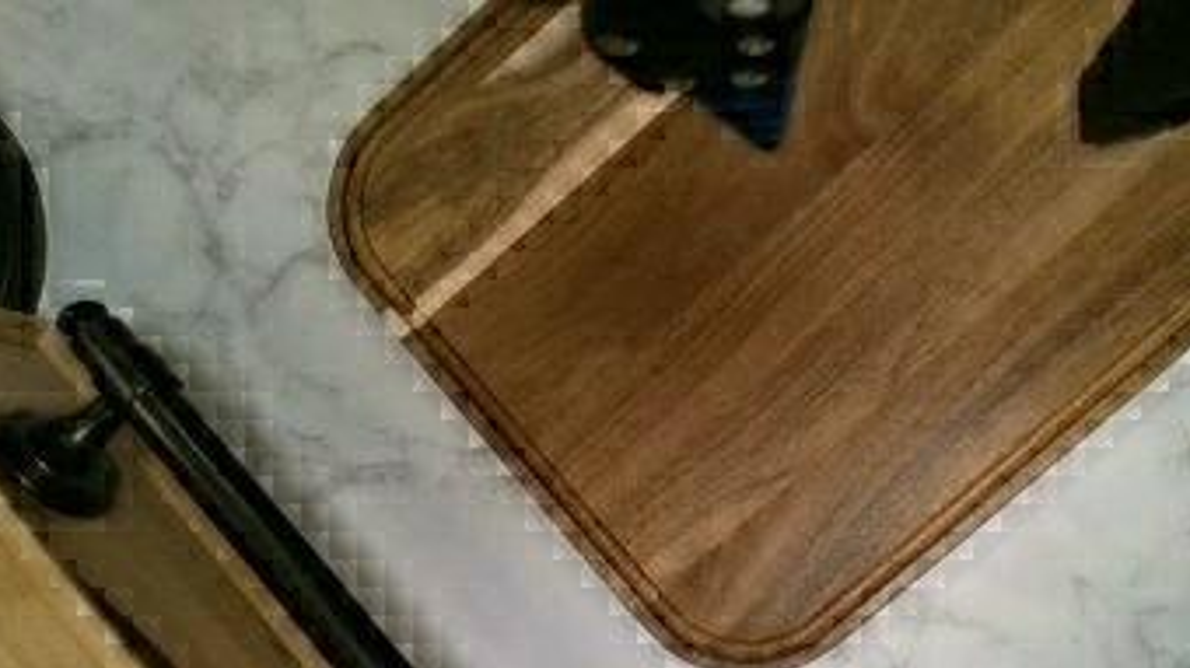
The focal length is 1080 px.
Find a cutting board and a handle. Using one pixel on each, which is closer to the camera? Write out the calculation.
Cutting board: pixel (841, 382), depth ≈ 45.6 cm
Handle: pixel (281, 561), depth ≈ 39.2 cm
Compare the depths: 39.2 < 45.6
Closer: handle
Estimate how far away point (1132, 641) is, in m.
0.452
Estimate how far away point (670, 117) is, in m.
0.474
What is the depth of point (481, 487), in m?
0.482
